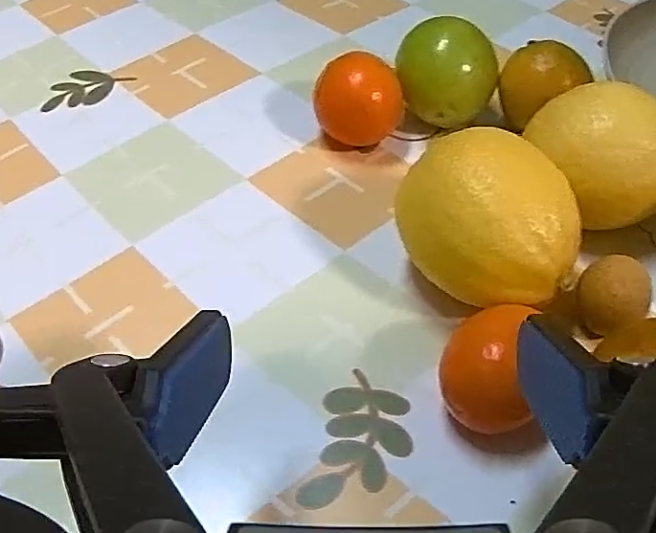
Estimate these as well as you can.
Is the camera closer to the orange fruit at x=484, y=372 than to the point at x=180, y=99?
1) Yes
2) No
1) Yes
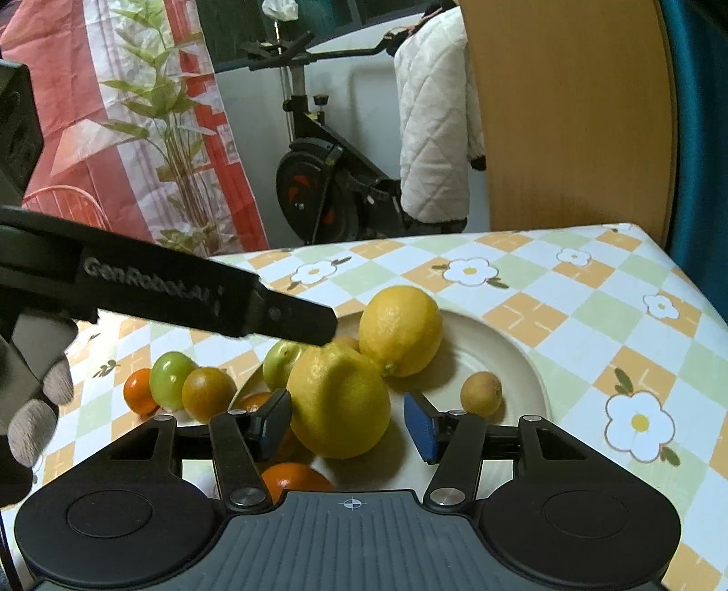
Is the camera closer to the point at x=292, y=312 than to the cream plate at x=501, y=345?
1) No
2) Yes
2) Yes
